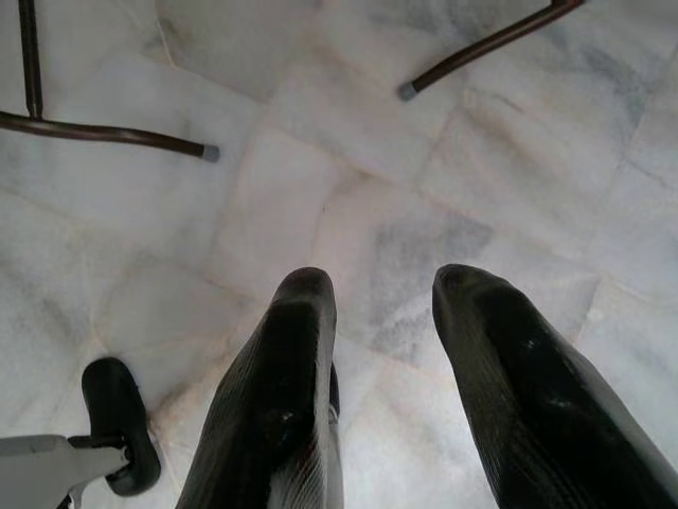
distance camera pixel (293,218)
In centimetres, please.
66.4 cm
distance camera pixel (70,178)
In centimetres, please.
67.0 cm
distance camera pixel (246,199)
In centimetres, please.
66.7 cm
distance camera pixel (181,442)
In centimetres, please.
61.6 cm
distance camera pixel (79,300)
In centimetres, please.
64.4 cm
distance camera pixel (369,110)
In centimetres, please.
69.0 cm
